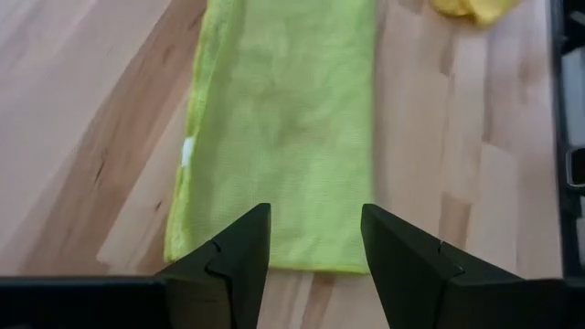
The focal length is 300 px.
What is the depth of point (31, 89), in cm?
19.3
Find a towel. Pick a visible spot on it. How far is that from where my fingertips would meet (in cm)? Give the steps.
Where the fingertips would meet: at (322, 219), depth ≈ 11.0 cm
Towel: at (277, 146), depth ≈ 23.0 cm
Forward = object depth - fingertip depth = 23.0 - 11.0 = 12.0 cm
Right of the fingertips ≈ -2.3 cm
Down from the fingertips ≈ -3.5 cm
Total distance = √(forward² + right² + down²) = √(12.0² + (-2.3)² + (-3.5)²) = 12.7 cm
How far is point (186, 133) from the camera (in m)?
0.207
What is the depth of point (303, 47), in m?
0.265
